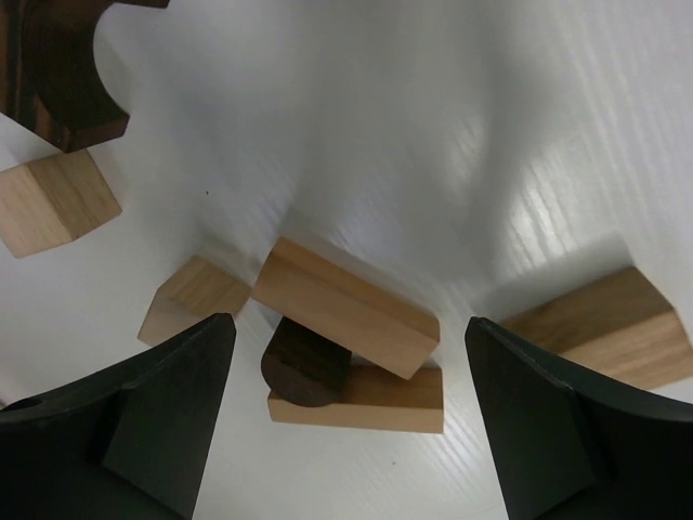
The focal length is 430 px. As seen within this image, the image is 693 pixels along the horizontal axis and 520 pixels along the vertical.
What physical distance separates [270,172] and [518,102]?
0.09m

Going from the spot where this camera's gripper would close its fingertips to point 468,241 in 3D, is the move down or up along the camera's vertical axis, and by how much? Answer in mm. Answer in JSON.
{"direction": "up", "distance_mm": 31}

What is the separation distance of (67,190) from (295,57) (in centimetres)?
9.5

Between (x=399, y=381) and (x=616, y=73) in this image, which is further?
(x=399, y=381)

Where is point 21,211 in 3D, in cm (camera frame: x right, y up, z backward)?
(-11.7, 1.9, -14.7)

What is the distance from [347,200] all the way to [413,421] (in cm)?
9.3

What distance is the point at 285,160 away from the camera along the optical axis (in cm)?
15.4

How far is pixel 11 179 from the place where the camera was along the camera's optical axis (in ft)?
0.47

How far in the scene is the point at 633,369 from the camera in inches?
5.47

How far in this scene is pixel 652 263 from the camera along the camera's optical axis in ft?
0.50

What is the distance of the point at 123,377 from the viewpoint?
8.9cm

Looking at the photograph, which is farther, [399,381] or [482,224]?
[399,381]

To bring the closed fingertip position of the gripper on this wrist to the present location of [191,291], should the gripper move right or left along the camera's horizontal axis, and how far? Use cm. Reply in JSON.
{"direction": "left", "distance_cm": 6.1}

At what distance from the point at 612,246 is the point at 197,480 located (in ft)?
0.51

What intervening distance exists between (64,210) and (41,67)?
47 mm

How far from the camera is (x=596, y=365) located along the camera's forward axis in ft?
0.46

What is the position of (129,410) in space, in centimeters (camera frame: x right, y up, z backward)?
(-4.3, -2.8, -8.1)

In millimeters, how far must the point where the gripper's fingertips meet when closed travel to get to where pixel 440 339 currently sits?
41

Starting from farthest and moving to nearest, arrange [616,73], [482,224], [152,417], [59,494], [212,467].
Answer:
[212,467]
[482,224]
[616,73]
[152,417]
[59,494]

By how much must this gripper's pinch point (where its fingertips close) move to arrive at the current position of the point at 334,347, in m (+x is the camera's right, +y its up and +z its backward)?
(-0.006, -0.013, -0.029)

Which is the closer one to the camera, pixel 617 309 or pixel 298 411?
pixel 617 309

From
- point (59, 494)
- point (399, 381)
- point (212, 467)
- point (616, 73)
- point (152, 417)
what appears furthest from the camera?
point (212, 467)

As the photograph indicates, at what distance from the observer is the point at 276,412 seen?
183mm

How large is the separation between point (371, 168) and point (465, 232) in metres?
0.04

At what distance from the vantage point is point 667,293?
0.511 ft

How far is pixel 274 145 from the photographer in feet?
0.50

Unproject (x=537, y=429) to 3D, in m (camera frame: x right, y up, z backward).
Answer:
(0.040, -0.036, -0.091)
